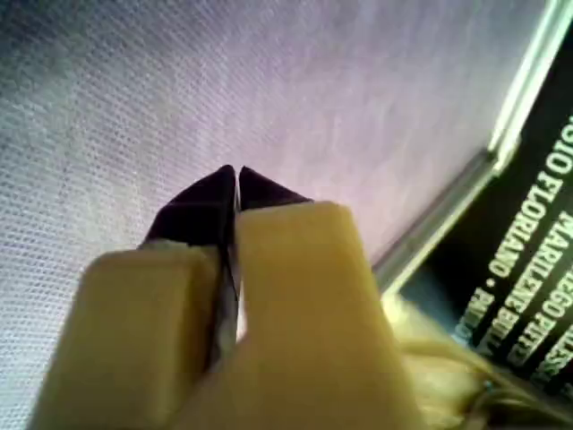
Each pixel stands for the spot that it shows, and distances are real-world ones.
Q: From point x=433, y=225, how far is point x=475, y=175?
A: 0.089 m
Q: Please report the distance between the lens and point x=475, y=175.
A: 0.505 m
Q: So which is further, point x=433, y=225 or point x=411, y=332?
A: point x=411, y=332
